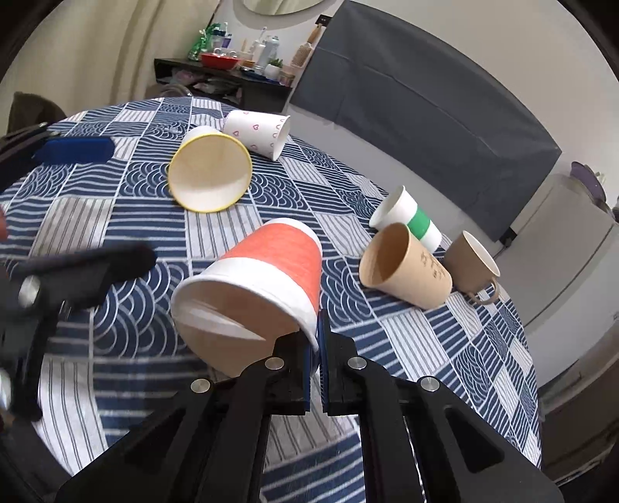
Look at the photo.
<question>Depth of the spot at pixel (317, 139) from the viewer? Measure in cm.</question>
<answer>Around 96.5 centimeters</answer>
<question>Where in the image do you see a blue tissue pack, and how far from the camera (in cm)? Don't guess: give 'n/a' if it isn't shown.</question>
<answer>n/a</answer>
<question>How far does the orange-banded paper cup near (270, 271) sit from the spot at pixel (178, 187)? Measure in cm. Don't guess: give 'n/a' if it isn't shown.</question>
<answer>Around 14.5 centimeters</answer>
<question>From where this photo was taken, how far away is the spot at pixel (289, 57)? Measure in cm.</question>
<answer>Around 78.8 centimeters</answer>
